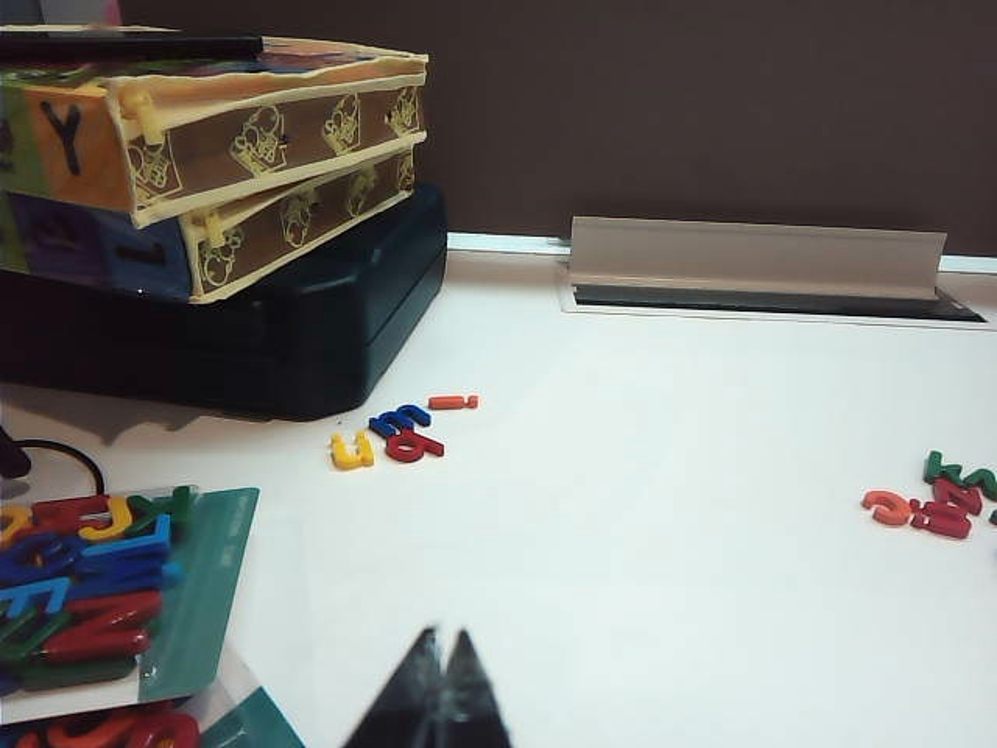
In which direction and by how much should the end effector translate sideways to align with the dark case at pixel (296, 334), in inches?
I'd say 4.6 in left.
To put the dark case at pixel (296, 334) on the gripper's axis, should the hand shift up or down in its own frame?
It's down.
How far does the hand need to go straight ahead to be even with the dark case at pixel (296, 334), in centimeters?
Roughly 29.7 cm.
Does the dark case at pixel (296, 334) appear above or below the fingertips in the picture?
In the picture, the dark case at pixel (296, 334) is above the fingertips.
